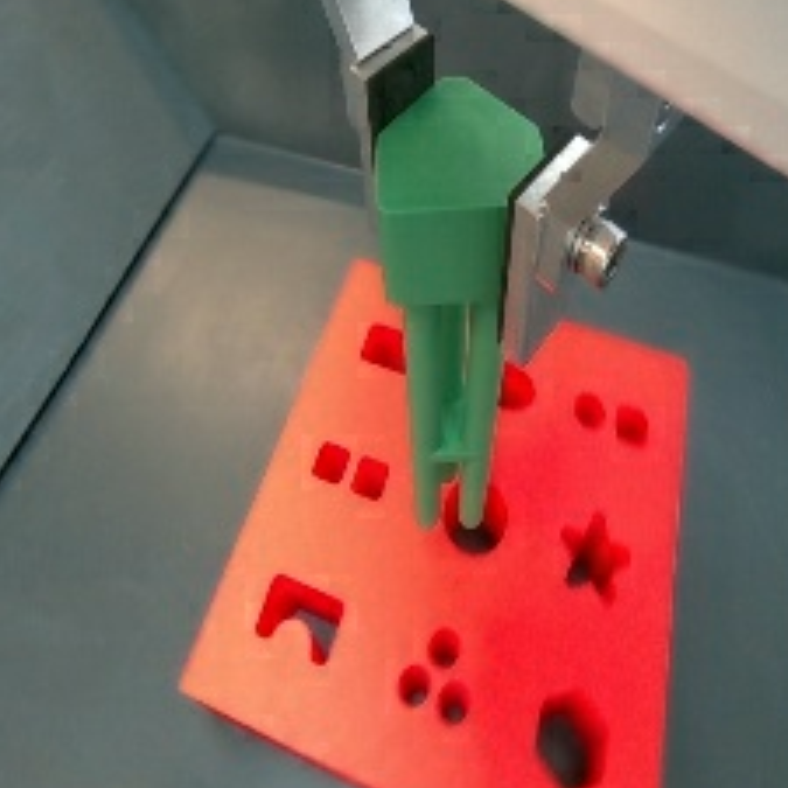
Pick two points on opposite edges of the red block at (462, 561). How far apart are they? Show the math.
Physical size ≈ 22.8 cm
Endpoints: (257, 501), (670, 622)
Size in pixels = √((670 - 257)² + (622 - 501)²) = 430 px
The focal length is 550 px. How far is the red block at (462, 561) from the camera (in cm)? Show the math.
Distance = focal length × physical size / size in pixels = 550 × 22.8 / 430 = 29.2 cm
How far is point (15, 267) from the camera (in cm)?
39.5
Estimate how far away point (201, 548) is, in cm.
35.1
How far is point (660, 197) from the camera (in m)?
0.42
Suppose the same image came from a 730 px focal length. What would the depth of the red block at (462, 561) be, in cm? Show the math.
Distance = focal length × physical size / size in pixels = 730 × 22.8 / 430 = 38.7 cm
